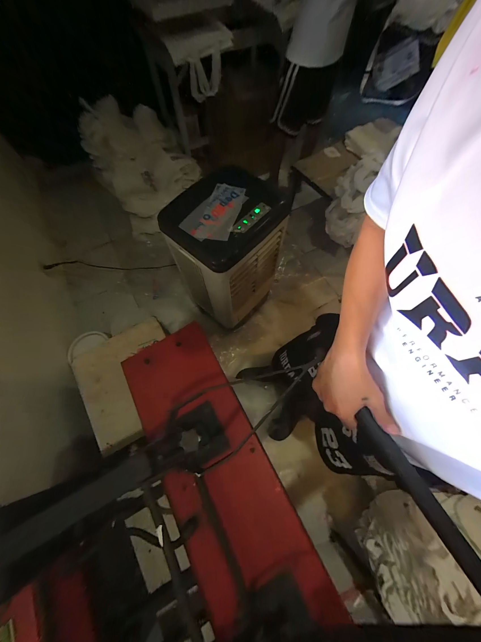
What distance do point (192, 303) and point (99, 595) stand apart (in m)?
1.20

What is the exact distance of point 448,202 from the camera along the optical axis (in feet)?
0.64

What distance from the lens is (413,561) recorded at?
1.874 feet

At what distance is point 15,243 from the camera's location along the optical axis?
1.47 metres

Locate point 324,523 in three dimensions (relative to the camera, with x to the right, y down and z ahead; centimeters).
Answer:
(37.7, 90.5, 99.8)

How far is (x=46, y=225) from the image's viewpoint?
146.9cm

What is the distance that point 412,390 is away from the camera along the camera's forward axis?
1.037 ft

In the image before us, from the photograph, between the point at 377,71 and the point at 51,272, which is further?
the point at 377,71

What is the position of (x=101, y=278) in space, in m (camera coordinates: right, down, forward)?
(-0.886, -0.272, 1.423)

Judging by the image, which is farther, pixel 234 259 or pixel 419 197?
pixel 234 259

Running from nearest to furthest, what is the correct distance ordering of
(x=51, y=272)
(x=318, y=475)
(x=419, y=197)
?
1. (x=419, y=197)
2. (x=318, y=475)
3. (x=51, y=272)

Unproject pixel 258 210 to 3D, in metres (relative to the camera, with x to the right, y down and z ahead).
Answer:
(0.060, -0.360, 0.730)

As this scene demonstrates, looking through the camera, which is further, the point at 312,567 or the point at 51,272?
the point at 51,272

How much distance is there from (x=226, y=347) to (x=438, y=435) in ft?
3.17

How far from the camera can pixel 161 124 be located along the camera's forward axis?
1.70 m

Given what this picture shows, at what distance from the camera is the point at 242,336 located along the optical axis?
120.4cm

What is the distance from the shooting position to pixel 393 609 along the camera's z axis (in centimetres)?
57.6

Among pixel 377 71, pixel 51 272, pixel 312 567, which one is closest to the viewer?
pixel 312 567

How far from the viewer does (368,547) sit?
67.6 cm

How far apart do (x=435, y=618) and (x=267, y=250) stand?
1.07 meters

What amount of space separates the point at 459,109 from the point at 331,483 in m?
1.34

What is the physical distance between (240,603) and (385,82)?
10.261 feet

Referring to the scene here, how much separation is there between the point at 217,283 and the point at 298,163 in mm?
1090
